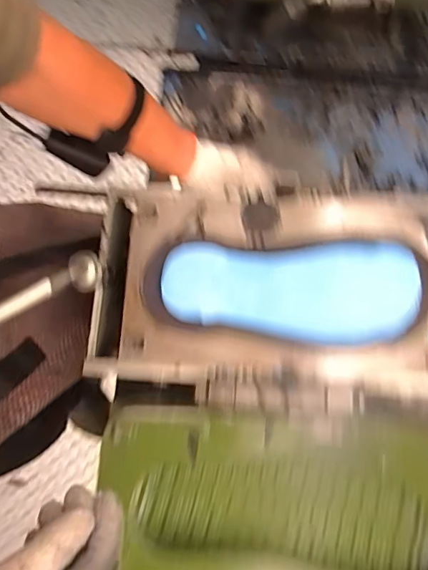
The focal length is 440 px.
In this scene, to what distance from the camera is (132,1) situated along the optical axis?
53.31 inches

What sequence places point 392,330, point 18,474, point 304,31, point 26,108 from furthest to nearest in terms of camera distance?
point 18,474, point 304,31, point 392,330, point 26,108

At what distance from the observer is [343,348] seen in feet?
1.459

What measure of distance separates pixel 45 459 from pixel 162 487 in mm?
1017

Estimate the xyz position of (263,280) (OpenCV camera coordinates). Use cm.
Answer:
(4.9, -0.8, 43.5)

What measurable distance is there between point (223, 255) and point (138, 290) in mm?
94

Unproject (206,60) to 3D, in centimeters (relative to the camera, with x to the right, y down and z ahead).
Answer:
(-1.2, -34.4, 62.4)

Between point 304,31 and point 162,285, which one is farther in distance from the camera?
point 304,31

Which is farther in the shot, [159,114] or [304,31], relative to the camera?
[304,31]

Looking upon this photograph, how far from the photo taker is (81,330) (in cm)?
71.2

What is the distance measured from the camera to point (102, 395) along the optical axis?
1.389 meters

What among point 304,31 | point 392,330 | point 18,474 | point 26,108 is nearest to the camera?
point 26,108

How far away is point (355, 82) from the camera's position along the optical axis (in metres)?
0.609

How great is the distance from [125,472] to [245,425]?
0.117 m

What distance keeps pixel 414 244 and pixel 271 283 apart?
0.160 metres

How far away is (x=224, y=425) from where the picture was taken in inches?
18.10

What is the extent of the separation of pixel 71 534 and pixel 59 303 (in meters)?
0.348

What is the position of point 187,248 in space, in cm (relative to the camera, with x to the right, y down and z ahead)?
(-2.6, -4.0, 44.5)

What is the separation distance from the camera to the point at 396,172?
0.613 metres

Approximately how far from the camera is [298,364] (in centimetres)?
45.0

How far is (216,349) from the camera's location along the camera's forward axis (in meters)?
0.460

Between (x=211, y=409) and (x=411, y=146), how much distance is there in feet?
1.513

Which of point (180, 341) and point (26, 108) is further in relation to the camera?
point (180, 341)
